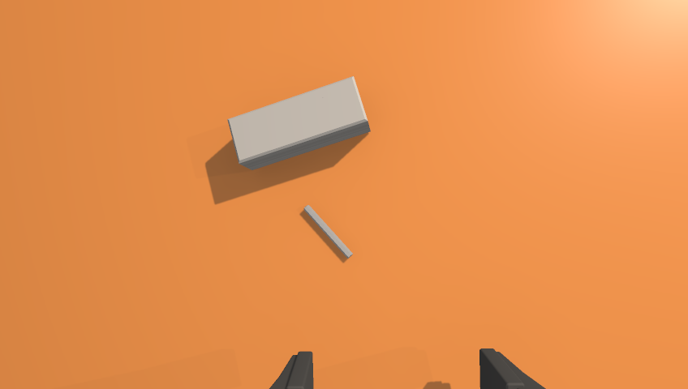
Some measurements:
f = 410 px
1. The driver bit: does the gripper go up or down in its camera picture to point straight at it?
up
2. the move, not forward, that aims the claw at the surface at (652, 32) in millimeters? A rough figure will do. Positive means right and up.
(+114, +138)
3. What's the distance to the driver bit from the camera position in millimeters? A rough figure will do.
184
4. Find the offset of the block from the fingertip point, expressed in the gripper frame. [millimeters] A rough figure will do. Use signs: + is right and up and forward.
(-40, +97, +22)
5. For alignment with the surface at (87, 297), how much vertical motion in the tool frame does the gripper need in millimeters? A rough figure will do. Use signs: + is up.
+16
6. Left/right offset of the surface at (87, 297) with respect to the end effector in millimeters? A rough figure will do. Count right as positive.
-147
